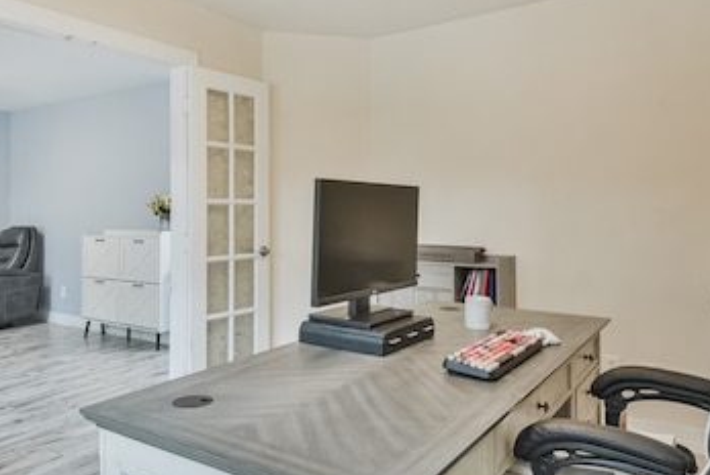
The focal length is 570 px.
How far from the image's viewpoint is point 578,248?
135 inches

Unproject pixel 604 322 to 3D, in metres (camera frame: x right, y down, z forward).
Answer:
(0.95, 0.32, 2.26)

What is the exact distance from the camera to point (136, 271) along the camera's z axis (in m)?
5.22

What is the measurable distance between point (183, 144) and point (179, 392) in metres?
2.22

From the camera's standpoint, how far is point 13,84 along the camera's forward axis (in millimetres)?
5313

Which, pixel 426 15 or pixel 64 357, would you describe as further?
pixel 64 357

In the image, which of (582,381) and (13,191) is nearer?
(582,381)

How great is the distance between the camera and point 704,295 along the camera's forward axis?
121 inches

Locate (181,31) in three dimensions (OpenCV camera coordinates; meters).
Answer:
(-1.03, -1.21, 3.28)

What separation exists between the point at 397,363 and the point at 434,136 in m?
2.56

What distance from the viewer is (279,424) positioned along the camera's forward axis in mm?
1173

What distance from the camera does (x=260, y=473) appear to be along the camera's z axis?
98 centimetres

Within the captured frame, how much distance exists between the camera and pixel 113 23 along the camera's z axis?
2.89 meters

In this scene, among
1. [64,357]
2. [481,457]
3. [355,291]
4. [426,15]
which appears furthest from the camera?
[64,357]

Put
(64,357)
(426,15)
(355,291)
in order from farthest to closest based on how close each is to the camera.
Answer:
(64,357) > (426,15) > (355,291)

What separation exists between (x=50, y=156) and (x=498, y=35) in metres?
5.16

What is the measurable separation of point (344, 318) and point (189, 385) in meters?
0.59

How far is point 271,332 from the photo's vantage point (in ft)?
12.9

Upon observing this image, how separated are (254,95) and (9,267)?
4.06 m

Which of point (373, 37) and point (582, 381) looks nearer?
point (582, 381)

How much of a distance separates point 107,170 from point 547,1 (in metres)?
4.55

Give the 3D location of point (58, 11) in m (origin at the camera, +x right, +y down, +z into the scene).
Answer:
(-1.42, -1.08, 2.63)

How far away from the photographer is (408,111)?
4.05 metres
